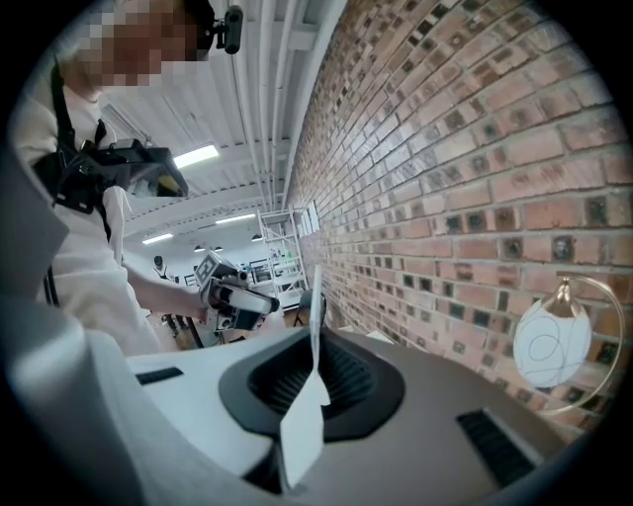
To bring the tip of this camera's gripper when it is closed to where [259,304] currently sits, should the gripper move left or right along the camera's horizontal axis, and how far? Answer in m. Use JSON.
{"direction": "left", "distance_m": 0.084}

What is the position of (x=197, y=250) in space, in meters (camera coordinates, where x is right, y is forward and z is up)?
(-3.925, 4.232, 0.004)

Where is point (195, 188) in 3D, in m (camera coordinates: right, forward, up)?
(-2.654, 2.648, 1.390)

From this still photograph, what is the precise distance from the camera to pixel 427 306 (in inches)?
16.28

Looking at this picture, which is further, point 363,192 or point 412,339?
point 363,192

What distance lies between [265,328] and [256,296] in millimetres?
2499

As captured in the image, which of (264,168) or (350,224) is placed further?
(264,168)

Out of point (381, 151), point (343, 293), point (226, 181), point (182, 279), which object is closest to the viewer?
point (381, 151)

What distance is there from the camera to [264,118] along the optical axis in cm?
112.1

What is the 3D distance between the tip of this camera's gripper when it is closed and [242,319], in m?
0.233

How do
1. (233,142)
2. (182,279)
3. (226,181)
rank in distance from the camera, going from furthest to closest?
(182,279) > (226,181) > (233,142)

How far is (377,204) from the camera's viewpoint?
0.571 m

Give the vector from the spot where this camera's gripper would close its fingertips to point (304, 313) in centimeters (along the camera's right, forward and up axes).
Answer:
(-18.8, 248.7, -110.2)

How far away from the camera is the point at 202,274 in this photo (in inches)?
10.19

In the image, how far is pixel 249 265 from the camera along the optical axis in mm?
4735

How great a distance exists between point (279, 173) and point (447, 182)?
11.344 ft

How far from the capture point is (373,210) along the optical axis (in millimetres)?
606

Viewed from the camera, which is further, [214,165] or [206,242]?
[206,242]

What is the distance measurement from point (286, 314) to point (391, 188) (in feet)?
8.844

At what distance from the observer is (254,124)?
1.480 meters

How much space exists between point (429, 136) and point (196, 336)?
3.093m

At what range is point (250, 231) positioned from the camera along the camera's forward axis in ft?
15.479

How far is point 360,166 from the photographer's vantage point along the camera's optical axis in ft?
1.982

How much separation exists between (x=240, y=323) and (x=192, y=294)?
0.118 meters

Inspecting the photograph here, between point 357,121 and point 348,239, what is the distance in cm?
62.2

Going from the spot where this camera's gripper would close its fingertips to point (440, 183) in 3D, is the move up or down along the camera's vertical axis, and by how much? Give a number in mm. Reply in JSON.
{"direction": "up", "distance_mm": 229}

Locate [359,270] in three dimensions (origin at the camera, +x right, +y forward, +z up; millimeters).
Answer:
(257, 831, -113)
